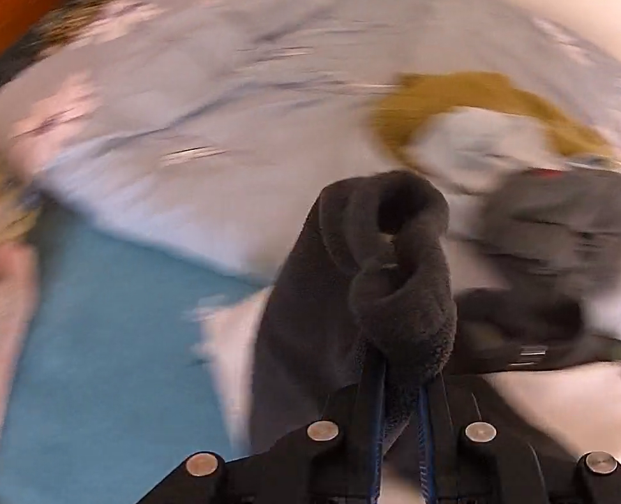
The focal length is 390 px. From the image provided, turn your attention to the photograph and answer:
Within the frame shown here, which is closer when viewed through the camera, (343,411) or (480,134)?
(343,411)

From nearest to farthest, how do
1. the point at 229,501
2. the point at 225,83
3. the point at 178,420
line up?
the point at 229,501, the point at 178,420, the point at 225,83

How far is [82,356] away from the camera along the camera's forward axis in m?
0.334

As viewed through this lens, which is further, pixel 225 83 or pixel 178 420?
pixel 225 83

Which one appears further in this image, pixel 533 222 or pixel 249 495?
pixel 533 222

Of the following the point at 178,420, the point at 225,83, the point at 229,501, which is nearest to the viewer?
the point at 229,501

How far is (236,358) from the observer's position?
352 millimetres

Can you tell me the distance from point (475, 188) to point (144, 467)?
1.429 feet

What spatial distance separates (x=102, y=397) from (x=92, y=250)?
0.522ft

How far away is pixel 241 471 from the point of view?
0.072 metres

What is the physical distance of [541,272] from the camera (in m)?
0.363

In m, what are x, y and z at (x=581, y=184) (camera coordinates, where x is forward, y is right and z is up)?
(0.355, 0.297, 0.077)

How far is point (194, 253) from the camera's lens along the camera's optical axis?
40.3cm

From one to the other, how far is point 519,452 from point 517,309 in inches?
13.01

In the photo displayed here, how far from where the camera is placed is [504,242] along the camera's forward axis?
373 millimetres

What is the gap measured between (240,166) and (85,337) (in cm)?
24.9

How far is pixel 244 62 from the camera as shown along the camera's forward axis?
0.503m

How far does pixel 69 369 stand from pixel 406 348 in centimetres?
36.5

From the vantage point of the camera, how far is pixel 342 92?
508 millimetres

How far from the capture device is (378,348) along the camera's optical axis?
0.103 metres

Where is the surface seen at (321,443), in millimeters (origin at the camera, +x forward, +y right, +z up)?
(72, 1, -38)

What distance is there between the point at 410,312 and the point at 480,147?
36.0 centimetres

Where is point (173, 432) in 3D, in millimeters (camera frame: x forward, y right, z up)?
(316, -132, -161)
